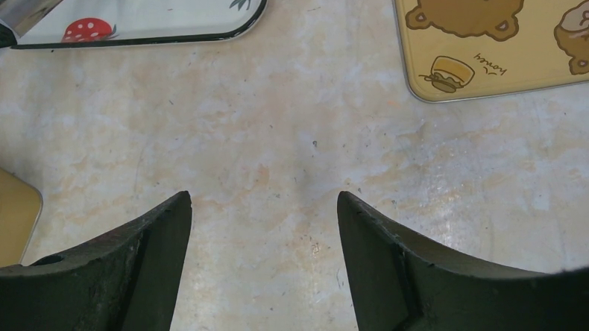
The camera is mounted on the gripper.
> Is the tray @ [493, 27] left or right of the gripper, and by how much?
Right by 17.8 cm
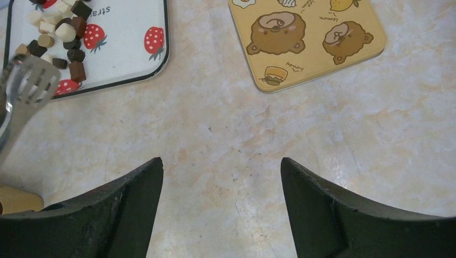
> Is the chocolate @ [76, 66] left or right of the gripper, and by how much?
Left by 26.6 cm
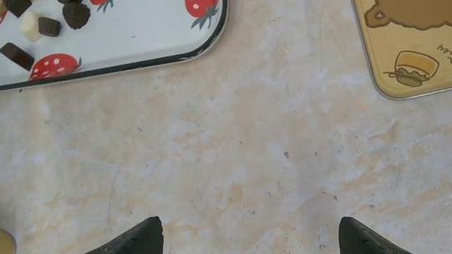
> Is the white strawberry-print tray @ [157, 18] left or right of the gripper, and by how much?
Left by 10.3 cm
